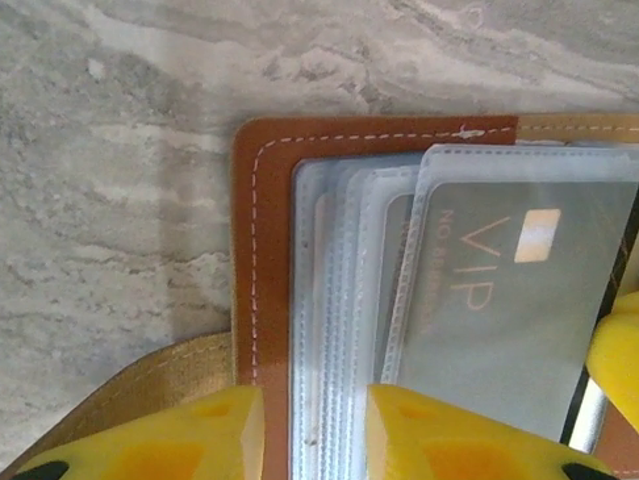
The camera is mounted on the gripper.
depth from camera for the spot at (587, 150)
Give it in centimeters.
~10.0 centimeters.
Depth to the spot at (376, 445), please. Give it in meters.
~0.080 meters.
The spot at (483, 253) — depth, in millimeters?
~98 millimeters.
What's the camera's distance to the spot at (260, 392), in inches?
~3.4 inches.
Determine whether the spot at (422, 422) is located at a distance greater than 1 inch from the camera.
Yes.
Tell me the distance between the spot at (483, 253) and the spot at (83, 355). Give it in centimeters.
~7.7 centimeters.
